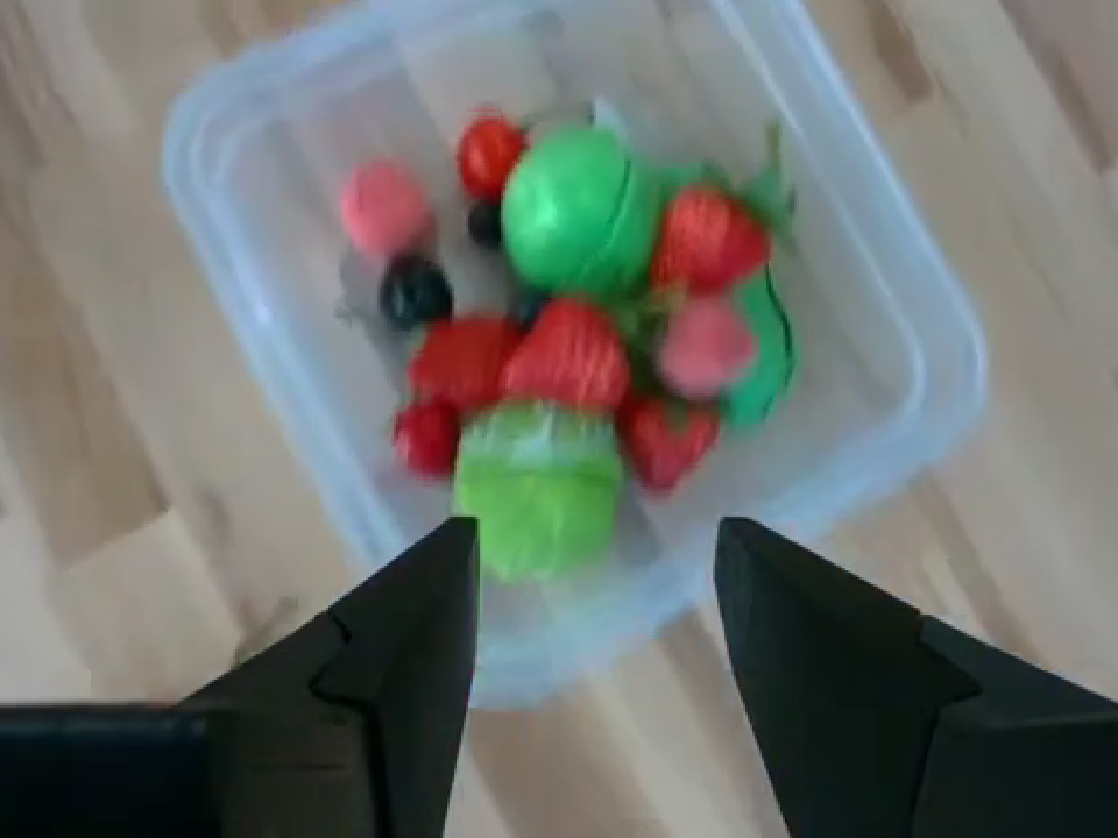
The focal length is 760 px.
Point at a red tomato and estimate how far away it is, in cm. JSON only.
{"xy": [494, 140], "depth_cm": 23.3}
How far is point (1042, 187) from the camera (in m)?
0.29
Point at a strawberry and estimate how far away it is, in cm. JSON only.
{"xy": [567, 371], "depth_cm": 20.9}
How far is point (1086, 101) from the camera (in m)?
0.29
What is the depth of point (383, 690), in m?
0.06
